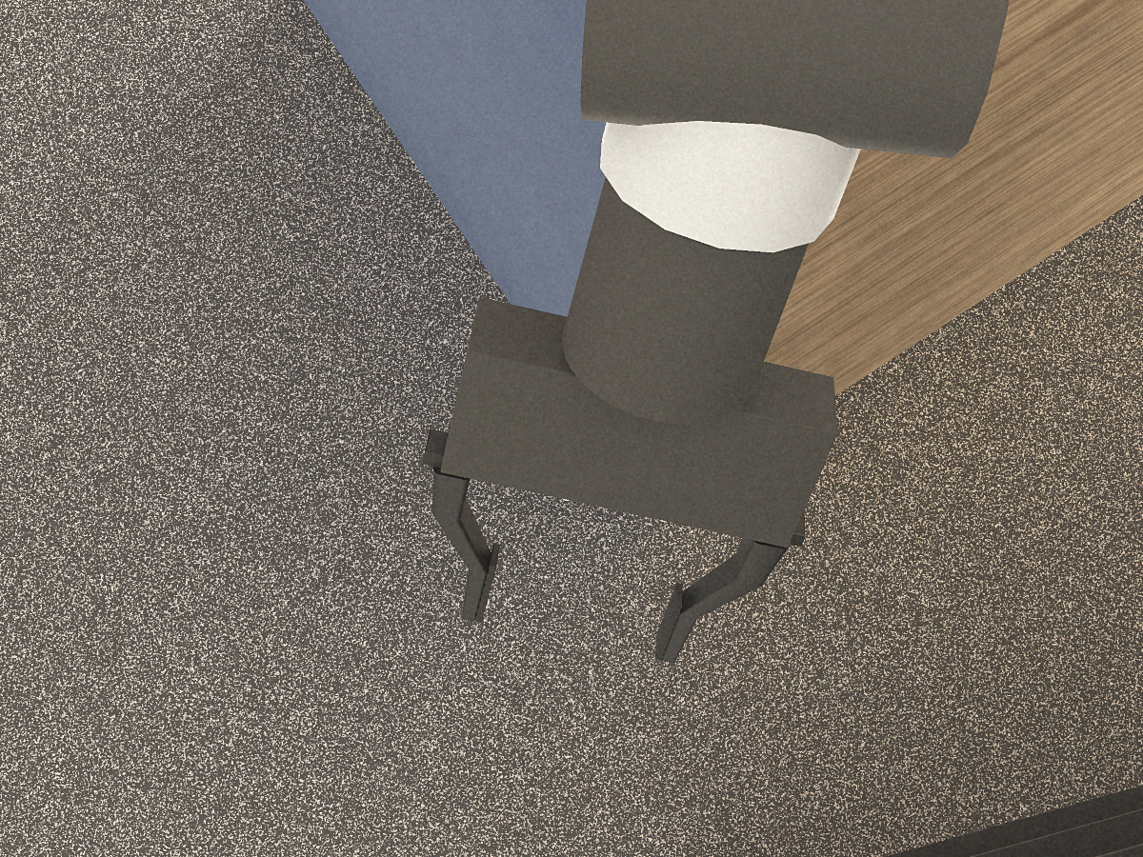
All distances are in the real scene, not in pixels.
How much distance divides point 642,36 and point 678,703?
144.7 centimetres

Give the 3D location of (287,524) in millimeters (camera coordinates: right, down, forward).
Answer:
(-321, 108, 1842)

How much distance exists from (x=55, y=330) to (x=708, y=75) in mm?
1613

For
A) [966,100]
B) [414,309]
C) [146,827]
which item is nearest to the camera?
[966,100]

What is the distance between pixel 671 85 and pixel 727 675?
143.6 cm

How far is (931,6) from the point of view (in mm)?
394

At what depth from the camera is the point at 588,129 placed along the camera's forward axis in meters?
1.09

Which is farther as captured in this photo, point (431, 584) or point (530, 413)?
point (431, 584)

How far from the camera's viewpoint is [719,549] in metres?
1.83

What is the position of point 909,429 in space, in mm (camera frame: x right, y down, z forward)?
(385, 2, 1862)

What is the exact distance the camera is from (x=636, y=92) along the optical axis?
1.384ft

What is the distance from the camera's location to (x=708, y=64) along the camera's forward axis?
1.341 feet

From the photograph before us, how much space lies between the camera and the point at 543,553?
6.011 ft

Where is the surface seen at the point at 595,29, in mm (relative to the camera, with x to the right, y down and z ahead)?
(6, -99, 406)

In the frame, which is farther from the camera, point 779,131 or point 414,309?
point 414,309

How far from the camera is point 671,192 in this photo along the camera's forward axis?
0.45 metres

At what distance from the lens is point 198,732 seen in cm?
178.9

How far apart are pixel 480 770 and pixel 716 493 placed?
1.29m

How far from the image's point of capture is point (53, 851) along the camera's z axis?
5.778ft

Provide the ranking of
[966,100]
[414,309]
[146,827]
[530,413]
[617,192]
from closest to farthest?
[966,100], [617,192], [530,413], [146,827], [414,309]

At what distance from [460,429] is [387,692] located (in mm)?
1306

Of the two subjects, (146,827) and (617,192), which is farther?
(146,827)

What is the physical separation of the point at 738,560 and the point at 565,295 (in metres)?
0.97
